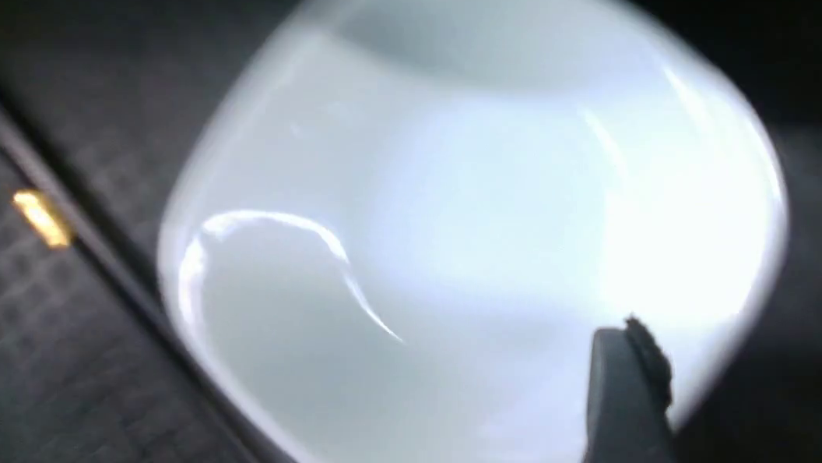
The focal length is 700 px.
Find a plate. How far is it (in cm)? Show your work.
Position in the image: (448, 197)
Opposite edges: (242, 74), (698, 398)
Size in pixels = sqrt((698 - 242)**2 + (398 - 74)**2) = 559 px
Actual size ~ 15.1 cm
Distance from the camera = focal length * actual size / size in pixels = 700 * 15.1 / 559 = 18.9 cm
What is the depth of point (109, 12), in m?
0.22
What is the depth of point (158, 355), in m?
0.21
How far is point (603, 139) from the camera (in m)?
0.18
